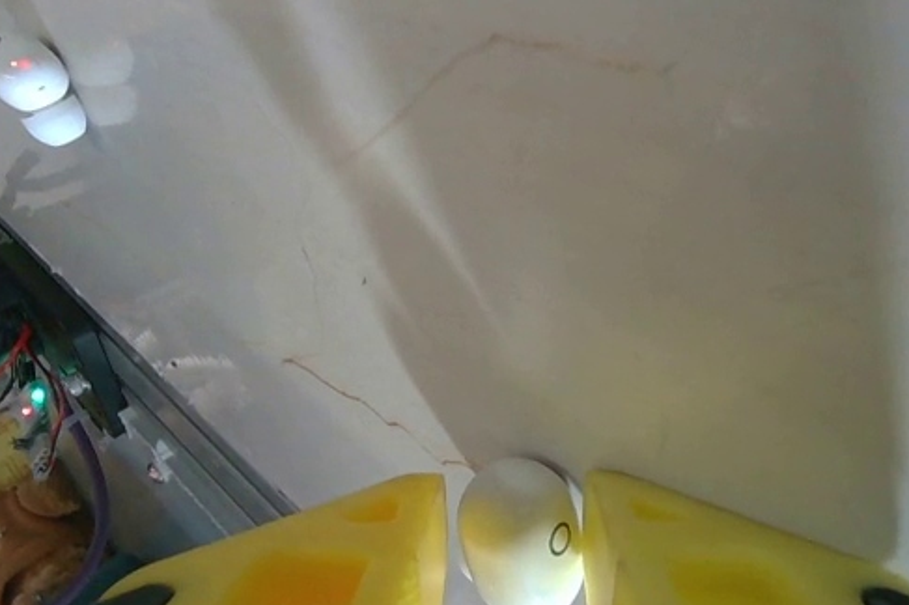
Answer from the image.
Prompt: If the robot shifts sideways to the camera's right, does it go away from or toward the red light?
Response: away from

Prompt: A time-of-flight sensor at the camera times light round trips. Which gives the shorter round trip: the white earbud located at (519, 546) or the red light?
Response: the white earbud

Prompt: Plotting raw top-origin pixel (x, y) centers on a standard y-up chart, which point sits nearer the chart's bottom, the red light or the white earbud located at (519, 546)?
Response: the red light

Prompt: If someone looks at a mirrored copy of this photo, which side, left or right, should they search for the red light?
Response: right

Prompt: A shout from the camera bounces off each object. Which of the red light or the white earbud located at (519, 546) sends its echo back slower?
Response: the red light

